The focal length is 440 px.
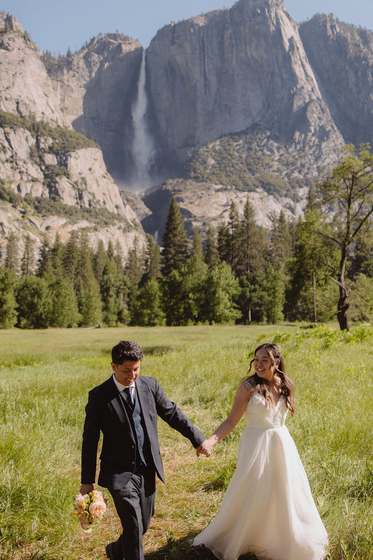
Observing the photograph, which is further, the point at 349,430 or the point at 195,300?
the point at 195,300

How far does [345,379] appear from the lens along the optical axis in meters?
11.9

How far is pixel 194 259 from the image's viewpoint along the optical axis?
7362 centimetres

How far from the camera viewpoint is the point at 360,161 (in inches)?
1097

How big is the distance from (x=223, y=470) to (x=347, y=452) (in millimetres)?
1948

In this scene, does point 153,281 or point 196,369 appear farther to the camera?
point 153,281

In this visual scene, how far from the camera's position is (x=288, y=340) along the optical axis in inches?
835

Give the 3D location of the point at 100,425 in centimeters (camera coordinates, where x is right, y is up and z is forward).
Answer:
(-79, -133, 401)

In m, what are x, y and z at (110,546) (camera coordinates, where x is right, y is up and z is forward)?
(-0.78, -2.72, 4.43)

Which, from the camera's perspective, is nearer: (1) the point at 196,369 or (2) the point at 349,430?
(2) the point at 349,430

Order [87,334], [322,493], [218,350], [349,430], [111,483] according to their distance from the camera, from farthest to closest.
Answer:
[87,334]
[218,350]
[349,430]
[322,493]
[111,483]

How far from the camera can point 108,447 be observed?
405 cm

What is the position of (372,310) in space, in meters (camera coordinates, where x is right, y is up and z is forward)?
(19.22, -3.26, 45.79)

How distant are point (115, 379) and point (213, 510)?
8.88 ft

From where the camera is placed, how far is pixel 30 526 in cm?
500

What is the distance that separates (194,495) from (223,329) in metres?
41.2

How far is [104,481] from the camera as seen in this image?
385cm

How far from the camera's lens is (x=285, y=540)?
4.30 metres

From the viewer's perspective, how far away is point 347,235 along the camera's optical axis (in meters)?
29.2

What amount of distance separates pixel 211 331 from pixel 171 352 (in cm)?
2294

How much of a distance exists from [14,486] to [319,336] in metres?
18.0

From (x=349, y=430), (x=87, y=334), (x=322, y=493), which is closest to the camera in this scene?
(x=322, y=493)

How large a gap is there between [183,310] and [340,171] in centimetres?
4471
